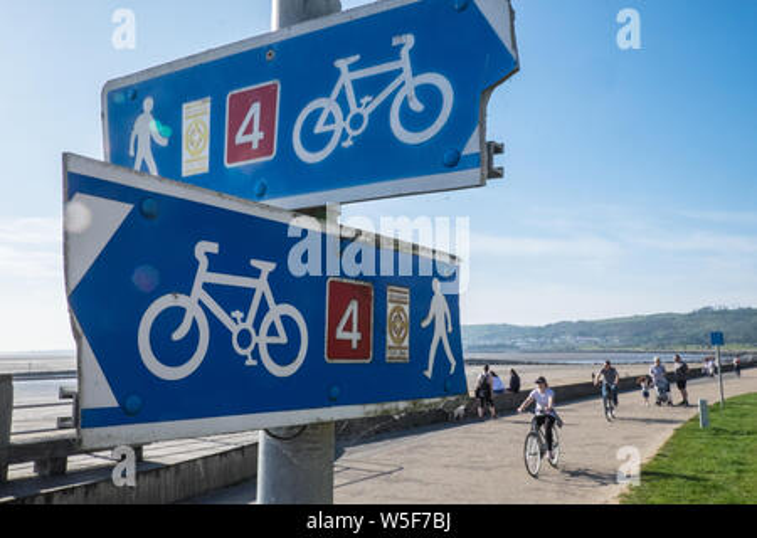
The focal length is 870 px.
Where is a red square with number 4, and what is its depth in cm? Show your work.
Position in the image: (251, 123)
Endpoints: (239, 165), (261, 84)
Apparent size = sqrt((261 - 239)^2 + (165 - 84)^2) = 84 px
Physical size: about 12.1 cm
Depth = focal length * physical size / apparent size = 870 * 12.1 / 84 = 125.3 cm
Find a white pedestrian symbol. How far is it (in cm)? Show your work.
Position in the image: (439, 328)
Endpoints: (429, 379), (438, 279)
Apparent size = sqrt((438 - 429)^2 + (379 - 279)^2) = 100 px
Physical size: about 15.0 cm
Depth = focal length * physical size / apparent size = 870 * 15.0 / 100 = 130.5 cm
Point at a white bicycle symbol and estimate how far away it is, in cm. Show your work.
Position in the image: (226, 320)
Endpoints: (140, 323), (301, 318)
Apparent size = sqrt((301 - 140)^2 + (323 - 318)^2) = 161 px
Physical size: about 17.9 cm
Depth = focal length * physical size / apparent size = 870 * 17.9 / 161 = 96.7 cm
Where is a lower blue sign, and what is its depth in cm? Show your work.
Position in the image: (243, 313)
Endpoints: (68, 286), (461, 350)
Apparent size = sqrt((461 - 68)^2 + (350 - 286)^2) = 398 px
Physical size: about 45.6 cm
Depth = focal length * physical size / apparent size = 870 * 45.6 / 398 = 99.7 cm
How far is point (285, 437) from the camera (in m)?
1.10
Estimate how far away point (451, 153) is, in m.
1.11
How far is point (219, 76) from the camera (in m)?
1.28
